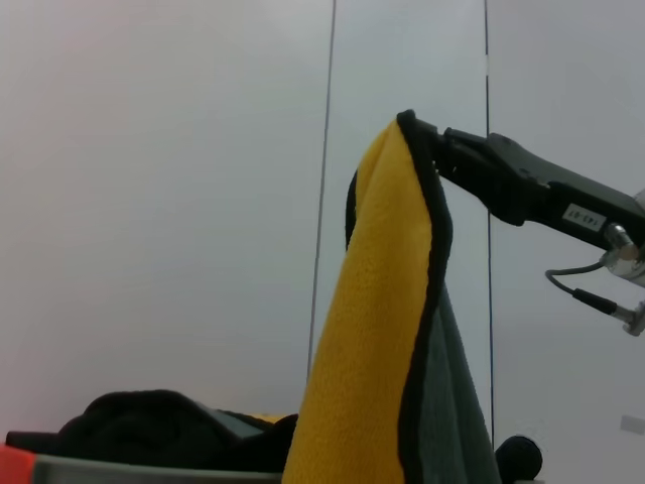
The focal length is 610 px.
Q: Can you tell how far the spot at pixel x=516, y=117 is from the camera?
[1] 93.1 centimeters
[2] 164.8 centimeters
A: 1
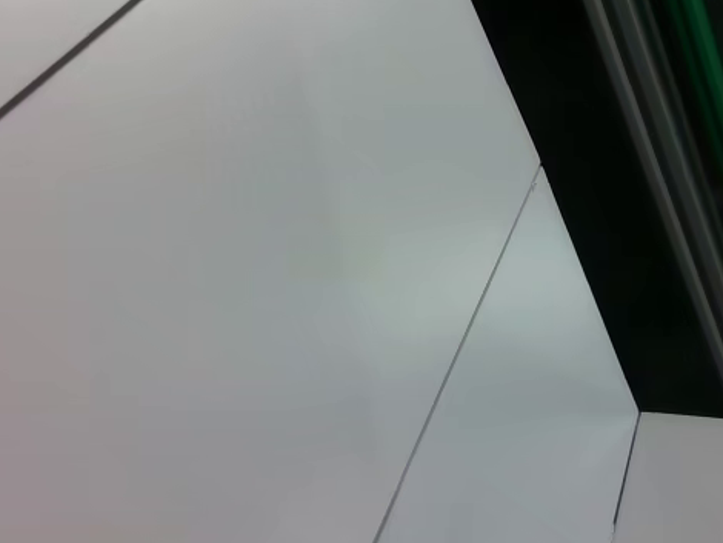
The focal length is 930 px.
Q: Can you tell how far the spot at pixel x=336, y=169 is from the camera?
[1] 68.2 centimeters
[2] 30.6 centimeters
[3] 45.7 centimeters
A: 1
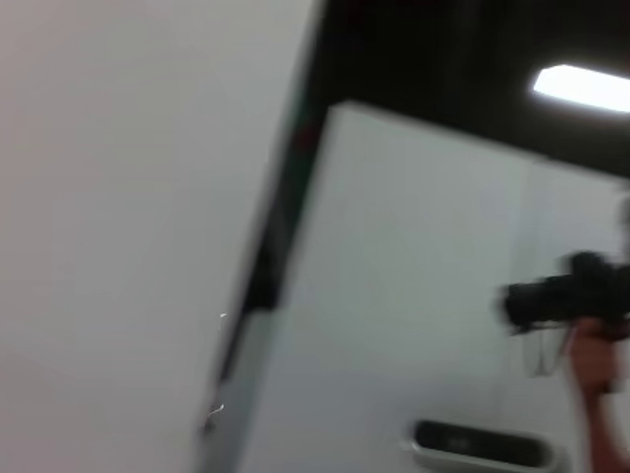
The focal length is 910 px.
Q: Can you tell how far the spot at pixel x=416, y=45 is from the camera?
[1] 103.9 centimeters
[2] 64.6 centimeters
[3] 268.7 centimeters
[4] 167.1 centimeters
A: 3
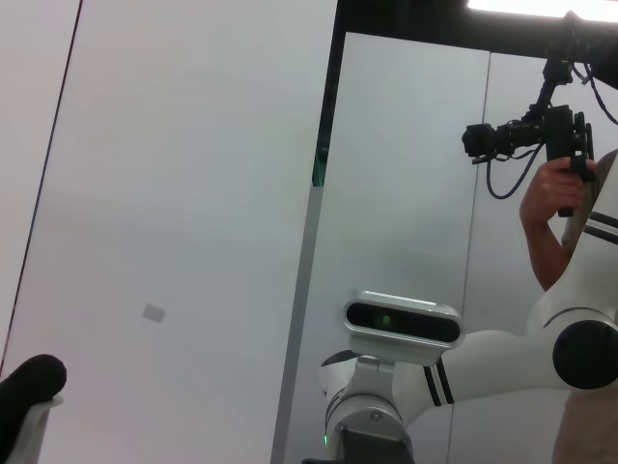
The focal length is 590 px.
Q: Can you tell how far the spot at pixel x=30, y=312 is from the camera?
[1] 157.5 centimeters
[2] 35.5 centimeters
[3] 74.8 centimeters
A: 3
